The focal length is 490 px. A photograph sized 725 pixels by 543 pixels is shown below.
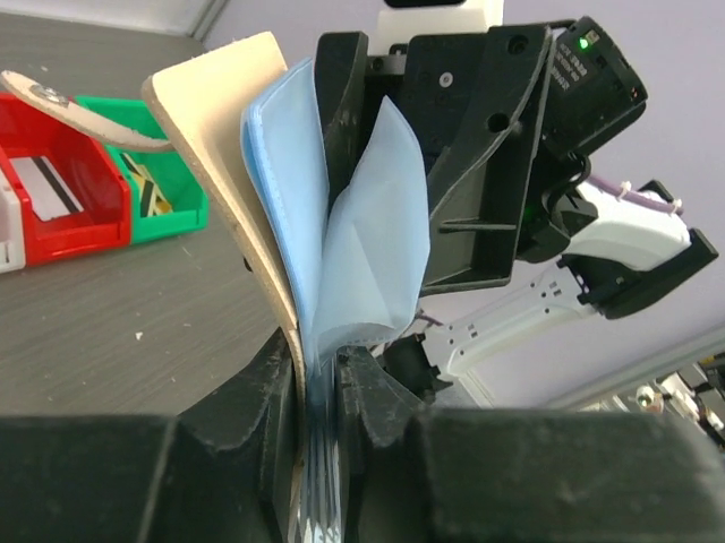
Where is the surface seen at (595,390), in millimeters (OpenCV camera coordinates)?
(397, 206, 872)

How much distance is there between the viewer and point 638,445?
0.113 feet

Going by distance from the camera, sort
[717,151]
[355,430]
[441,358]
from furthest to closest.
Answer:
[717,151]
[441,358]
[355,430]

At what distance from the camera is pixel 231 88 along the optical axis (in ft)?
0.374

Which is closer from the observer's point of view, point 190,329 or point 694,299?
point 190,329

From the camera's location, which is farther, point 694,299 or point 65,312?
point 694,299

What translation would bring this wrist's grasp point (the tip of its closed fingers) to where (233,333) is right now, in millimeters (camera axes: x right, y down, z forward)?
(-152, 61, 472)

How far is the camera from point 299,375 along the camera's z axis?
0.114 metres

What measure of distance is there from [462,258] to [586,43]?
14.1 cm

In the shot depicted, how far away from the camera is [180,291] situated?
1.957 ft

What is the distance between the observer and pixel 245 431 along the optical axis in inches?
2.74

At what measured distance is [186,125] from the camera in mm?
96

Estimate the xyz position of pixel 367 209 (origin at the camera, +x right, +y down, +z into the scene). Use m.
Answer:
(0.001, -0.017, 0.138)

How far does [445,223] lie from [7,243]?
0.440 m

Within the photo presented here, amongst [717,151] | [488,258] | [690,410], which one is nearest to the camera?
[488,258]

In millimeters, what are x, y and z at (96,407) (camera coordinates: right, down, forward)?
(-256, 132, 449)

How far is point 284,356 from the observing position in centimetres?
11.3

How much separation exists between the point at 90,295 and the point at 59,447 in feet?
1.801

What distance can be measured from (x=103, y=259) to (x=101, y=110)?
7.50 inches

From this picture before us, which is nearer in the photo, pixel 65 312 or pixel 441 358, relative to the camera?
pixel 65 312

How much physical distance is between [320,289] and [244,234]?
0.091 ft

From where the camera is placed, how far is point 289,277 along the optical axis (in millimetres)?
114

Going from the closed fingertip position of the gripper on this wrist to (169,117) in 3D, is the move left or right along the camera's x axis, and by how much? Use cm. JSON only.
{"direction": "left", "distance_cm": 2.2}

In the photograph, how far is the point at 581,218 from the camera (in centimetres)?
35.0

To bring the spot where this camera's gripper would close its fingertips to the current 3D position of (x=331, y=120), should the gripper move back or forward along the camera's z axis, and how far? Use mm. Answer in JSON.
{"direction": "forward", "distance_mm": 48}

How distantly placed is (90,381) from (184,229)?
232 millimetres

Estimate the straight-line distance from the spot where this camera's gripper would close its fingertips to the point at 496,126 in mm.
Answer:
100
